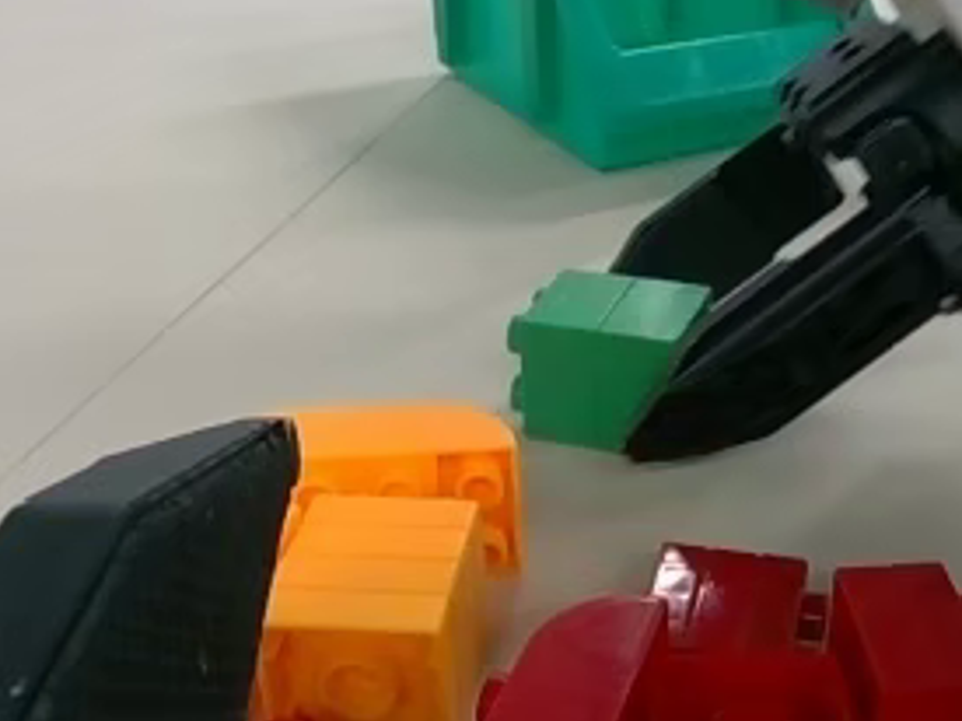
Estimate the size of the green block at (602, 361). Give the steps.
Physical size ~ 3.8 cm
Endpoints: (590, 447), (614, 277)
Size in the image = sqrt((614 - 590)**2 + (447 - 277)**2) = 172 px
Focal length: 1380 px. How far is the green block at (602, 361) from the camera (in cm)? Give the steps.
Distance = focal length * physical size / size in the image = 1380 * 3.8 / 172 = 30.5 cm
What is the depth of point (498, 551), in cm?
26.1
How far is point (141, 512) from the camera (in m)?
0.075
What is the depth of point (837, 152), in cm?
28.0
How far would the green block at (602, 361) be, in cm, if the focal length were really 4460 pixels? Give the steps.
Distance = focal length * physical size / size in the image = 4460 * 3.8 / 172 = 98.5 cm
